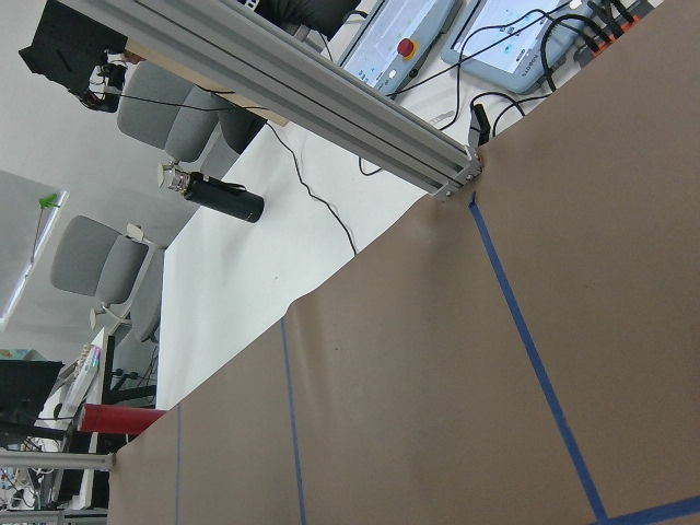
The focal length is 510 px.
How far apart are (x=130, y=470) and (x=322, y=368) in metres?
0.743

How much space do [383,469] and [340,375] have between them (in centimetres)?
14.5

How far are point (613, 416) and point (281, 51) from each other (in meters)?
0.410

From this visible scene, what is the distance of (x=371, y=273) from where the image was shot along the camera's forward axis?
70.2 centimetres

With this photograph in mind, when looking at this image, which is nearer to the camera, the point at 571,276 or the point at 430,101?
the point at 571,276

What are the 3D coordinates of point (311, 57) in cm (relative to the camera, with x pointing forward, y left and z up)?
(44.6, 3.5, 17.9)

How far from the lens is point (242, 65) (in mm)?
427

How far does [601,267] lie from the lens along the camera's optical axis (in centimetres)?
45.8

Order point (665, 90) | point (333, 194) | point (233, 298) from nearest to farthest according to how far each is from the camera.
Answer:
point (665, 90) → point (333, 194) → point (233, 298)

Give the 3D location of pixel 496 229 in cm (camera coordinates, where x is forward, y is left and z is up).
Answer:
(55.7, -15.9, 3.5)

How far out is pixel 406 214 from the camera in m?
0.672

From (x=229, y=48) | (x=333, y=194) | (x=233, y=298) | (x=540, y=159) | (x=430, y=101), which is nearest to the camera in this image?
(x=229, y=48)

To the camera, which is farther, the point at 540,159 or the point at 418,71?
the point at 418,71

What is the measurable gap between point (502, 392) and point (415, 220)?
251mm

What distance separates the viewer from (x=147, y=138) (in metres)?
2.538

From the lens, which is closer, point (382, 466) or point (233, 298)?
point (382, 466)

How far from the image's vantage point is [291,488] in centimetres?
71.7

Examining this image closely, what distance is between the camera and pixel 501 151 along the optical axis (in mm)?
578

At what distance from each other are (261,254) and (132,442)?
1.827 feet

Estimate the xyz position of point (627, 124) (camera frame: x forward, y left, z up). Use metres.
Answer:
(0.473, -0.259, 0.128)

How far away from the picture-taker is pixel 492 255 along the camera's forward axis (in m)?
0.552

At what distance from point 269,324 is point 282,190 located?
323 millimetres

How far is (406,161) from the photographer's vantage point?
554 mm
